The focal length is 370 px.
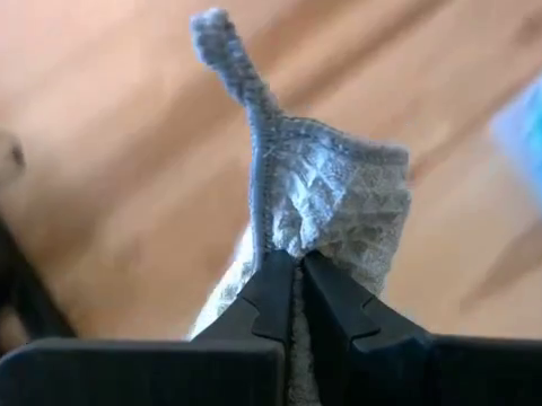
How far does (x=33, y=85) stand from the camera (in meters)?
0.307

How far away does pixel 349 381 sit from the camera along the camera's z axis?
0.201ft

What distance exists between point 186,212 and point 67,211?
0.099m

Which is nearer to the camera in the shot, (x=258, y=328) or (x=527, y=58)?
(x=258, y=328)

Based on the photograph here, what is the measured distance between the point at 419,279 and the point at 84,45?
1.101ft

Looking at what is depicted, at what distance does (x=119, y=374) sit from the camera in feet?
0.112

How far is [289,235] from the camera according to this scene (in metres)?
0.105

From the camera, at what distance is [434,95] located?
0.293 metres

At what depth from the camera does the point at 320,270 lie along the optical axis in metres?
0.089

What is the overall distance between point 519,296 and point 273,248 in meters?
0.249

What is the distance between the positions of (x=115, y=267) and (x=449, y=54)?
0.317 metres

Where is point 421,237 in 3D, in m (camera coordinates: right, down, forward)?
(0.114, 0.026, 0.278)

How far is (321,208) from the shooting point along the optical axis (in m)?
0.103

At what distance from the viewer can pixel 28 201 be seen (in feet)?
0.962

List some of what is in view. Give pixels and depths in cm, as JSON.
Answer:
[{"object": "beige-grey towel", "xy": [297, 230], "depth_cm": 10.5}]

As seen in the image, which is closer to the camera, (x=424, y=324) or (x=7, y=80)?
(x=424, y=324)

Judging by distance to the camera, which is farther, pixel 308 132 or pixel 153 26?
pixel 153 26

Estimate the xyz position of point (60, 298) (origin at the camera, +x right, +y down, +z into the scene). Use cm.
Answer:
(-16.6, 7.5, 28.1)
